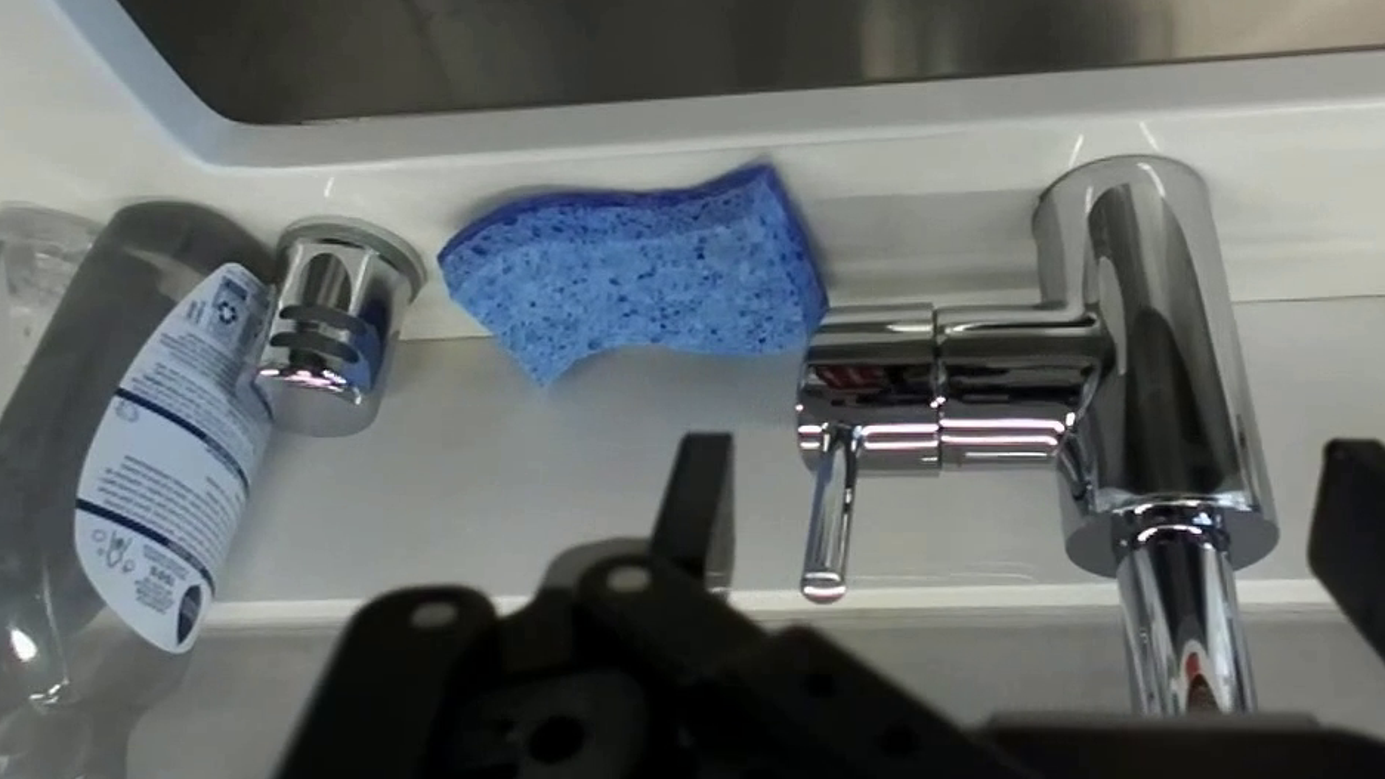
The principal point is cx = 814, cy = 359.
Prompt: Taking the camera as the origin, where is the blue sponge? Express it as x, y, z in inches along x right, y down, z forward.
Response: (-2.1, -1.1, 13.3)

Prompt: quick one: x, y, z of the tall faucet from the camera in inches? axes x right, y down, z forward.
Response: (3.5, 0.0, 11.2)

